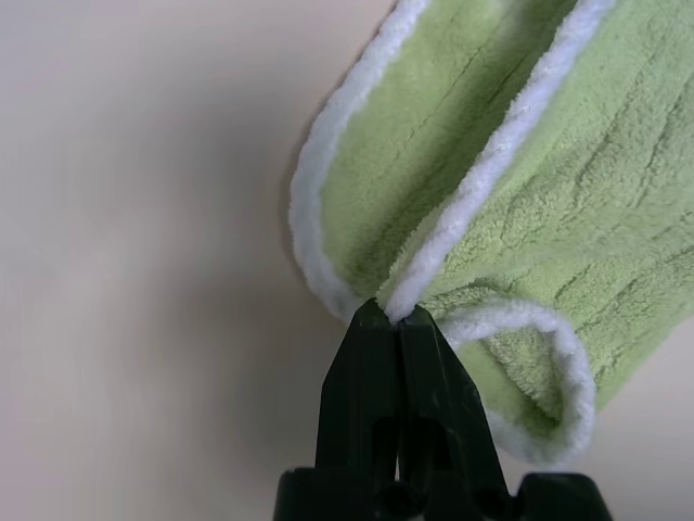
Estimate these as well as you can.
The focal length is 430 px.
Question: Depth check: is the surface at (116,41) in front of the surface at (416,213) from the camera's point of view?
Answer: No.

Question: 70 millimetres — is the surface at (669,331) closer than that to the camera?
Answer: No.

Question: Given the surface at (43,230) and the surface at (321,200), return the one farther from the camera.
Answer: The surface at (43,230).

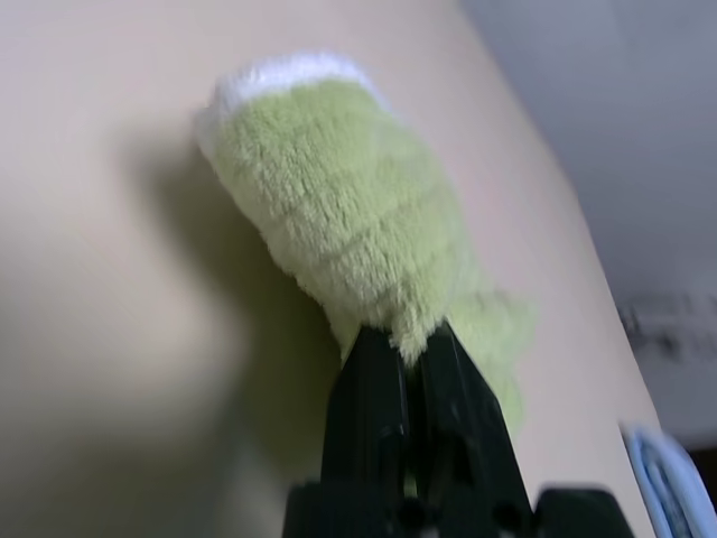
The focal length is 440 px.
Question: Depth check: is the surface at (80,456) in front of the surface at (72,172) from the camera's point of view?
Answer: Yes.

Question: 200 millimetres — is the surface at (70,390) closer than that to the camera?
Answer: Yes.

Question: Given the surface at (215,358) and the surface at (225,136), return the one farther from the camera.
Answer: The surface at (215,358).

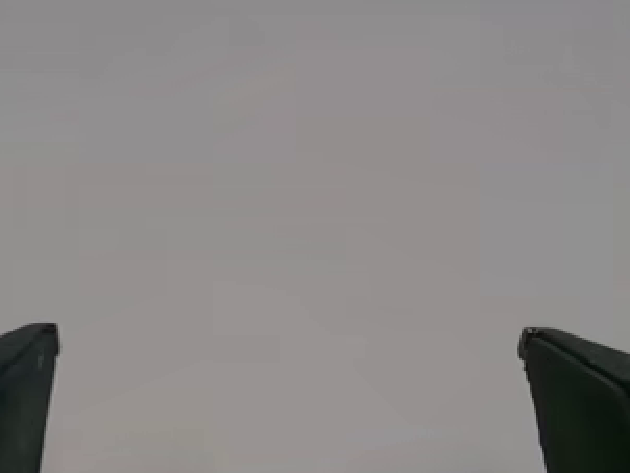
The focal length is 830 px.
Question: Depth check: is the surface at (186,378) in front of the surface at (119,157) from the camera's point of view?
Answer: Yes.

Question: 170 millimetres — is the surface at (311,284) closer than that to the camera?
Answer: No.

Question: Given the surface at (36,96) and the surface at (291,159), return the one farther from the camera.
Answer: The surface at (36,96).

